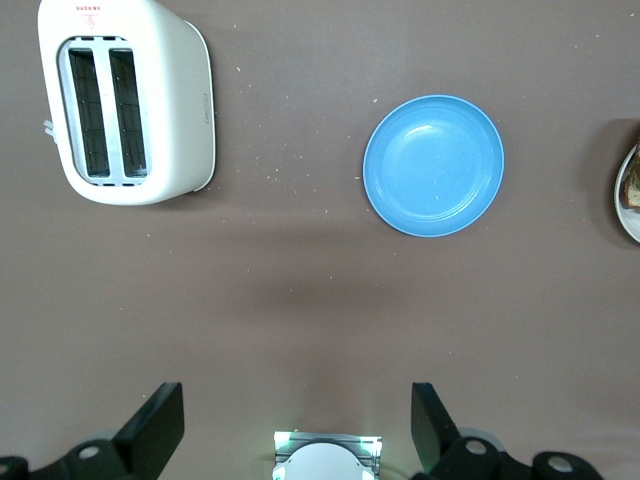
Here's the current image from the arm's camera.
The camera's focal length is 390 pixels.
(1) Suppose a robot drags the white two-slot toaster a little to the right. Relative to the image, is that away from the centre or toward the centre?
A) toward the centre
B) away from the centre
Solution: A
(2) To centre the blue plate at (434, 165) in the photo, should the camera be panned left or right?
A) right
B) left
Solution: A
